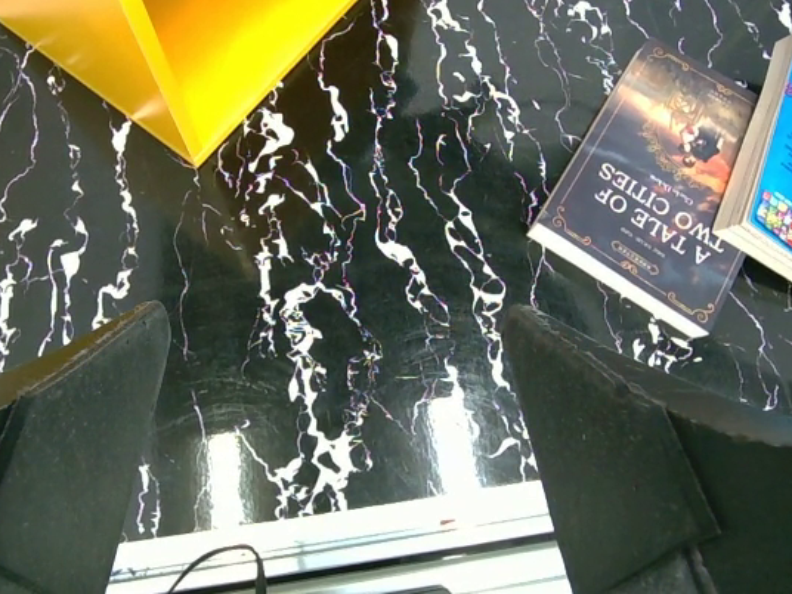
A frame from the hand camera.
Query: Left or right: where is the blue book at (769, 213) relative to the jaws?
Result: Right.
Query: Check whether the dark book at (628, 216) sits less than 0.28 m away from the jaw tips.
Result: No.
